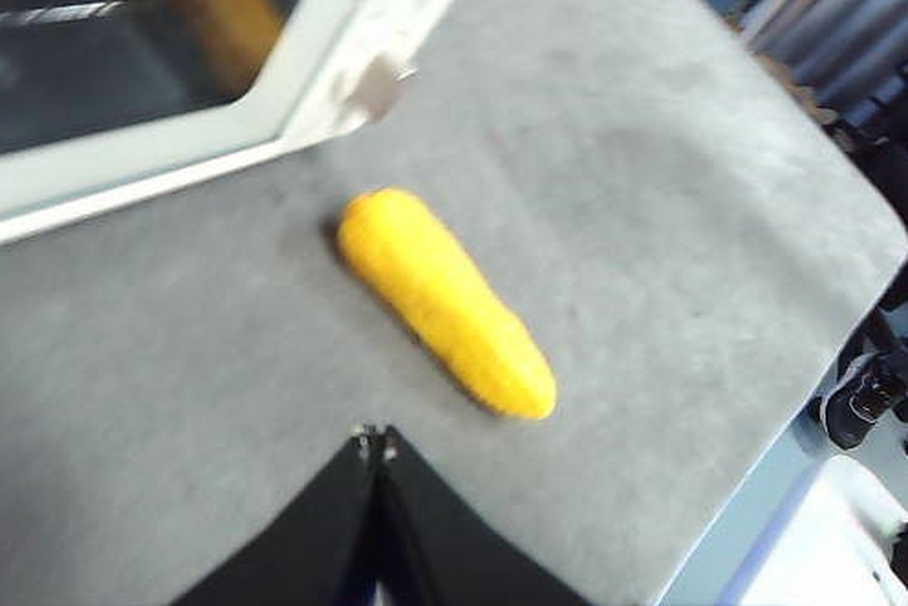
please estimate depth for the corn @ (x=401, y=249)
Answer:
38.0 centimetres
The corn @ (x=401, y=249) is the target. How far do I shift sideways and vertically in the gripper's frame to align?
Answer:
1.1 centimetres to the right; 4.6 centimetres down
